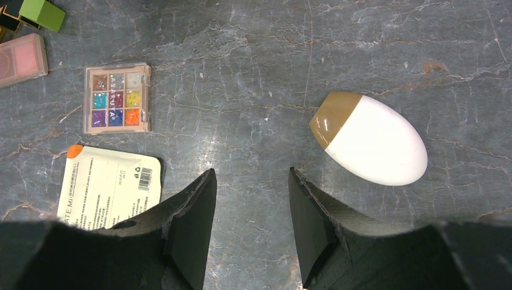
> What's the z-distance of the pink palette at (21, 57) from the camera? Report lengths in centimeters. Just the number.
29.0
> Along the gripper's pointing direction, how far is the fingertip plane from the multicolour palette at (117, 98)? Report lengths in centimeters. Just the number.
12.7
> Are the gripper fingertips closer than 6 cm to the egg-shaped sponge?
Nope
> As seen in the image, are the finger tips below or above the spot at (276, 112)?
Below
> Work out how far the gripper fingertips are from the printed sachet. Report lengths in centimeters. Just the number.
19.2
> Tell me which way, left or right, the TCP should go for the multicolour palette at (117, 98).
left
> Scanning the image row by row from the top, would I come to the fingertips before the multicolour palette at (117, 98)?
Nope
